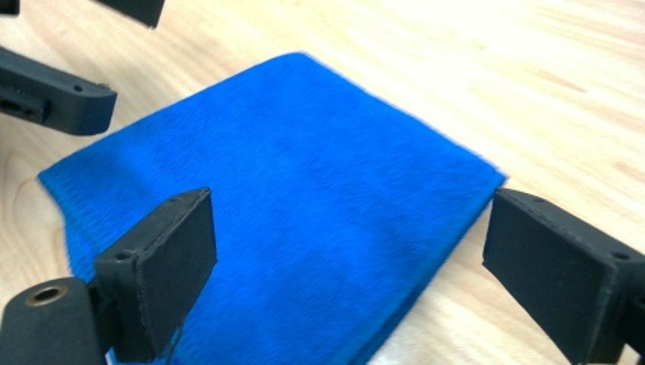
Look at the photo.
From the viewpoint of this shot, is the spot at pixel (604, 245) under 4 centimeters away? Nope
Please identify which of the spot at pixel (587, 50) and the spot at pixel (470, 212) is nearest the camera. The spot at pixel (470, 212)
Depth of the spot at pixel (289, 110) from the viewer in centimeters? 17.0 centimeters
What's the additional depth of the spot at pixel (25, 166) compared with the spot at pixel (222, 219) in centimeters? 4.2 centimeters
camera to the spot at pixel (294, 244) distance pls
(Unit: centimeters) 13.5 centimeters
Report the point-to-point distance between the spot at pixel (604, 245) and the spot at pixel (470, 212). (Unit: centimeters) 7.0 centimeters
